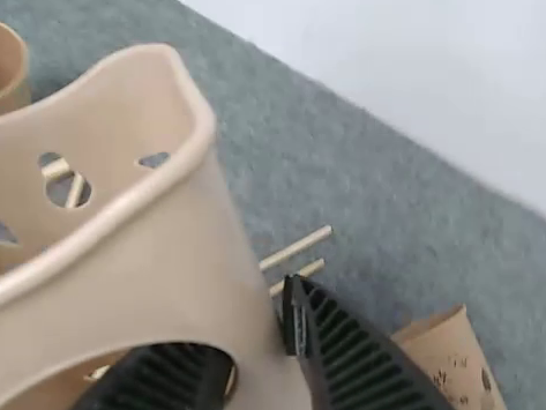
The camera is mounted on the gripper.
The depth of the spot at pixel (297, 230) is 0.448 meters.
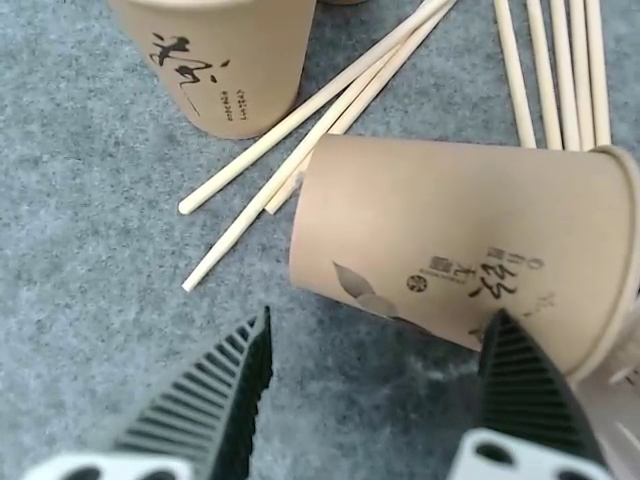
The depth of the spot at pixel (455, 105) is 0.190 meters.
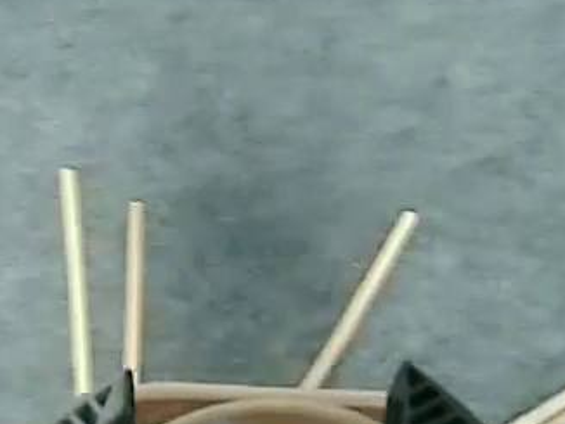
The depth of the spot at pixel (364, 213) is 0.314 meters.
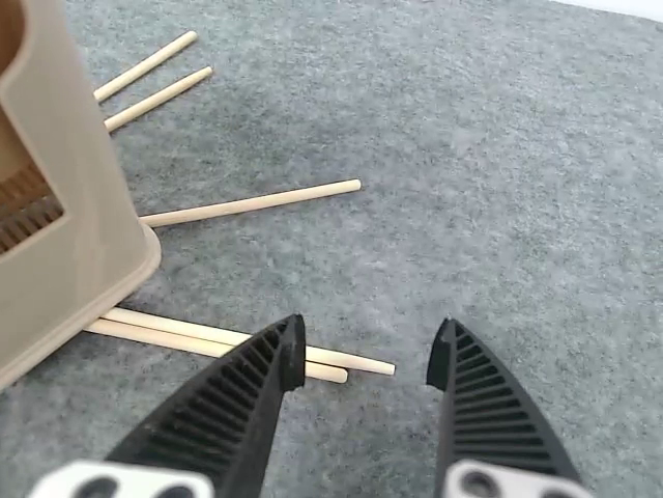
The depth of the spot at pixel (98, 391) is 0.173 meters.
